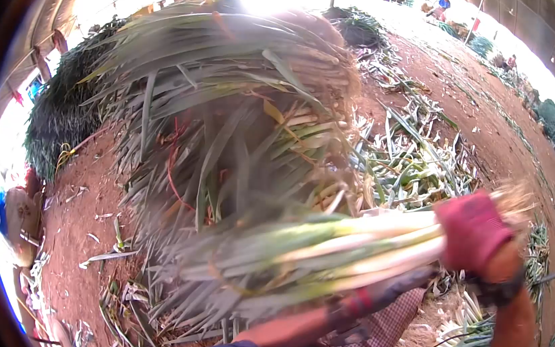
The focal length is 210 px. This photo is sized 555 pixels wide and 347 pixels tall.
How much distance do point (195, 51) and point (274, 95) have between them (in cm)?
28.4

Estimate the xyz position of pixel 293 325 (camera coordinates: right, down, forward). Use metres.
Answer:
(0.020, 0.251, 0.272)

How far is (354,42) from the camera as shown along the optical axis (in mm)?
1802

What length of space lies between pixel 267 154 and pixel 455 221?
1.587 ft

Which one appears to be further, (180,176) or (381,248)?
(180,176)

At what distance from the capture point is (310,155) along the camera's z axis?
0.66 m

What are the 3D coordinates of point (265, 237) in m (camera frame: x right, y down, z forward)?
(-0.024, 0.120, 0.373)

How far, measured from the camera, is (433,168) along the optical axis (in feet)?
2.93

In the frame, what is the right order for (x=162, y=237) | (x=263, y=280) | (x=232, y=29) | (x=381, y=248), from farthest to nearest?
(x=162, y=237), (x=232, y=29), (x=263, y=280), (x=381, y=248)

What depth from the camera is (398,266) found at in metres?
0.25

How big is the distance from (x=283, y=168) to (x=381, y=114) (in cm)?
103.7

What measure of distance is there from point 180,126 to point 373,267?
23.18 inches

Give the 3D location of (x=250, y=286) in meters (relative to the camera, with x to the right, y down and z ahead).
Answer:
(-0.062, 0.238, 0.387)

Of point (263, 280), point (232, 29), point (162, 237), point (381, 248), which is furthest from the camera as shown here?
point (162, 237)

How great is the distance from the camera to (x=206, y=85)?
1.782 ft

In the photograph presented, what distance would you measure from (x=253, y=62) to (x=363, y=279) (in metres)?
0.56

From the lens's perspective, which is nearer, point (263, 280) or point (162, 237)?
point (263, 280)

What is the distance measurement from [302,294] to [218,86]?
0.58 metres

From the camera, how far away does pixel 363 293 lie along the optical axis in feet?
0.85

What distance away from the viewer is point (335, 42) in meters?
0.68

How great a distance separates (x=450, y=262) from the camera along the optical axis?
16.9 centimetres

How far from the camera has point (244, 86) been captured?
2.014ft

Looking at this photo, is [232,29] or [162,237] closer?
[232,29]
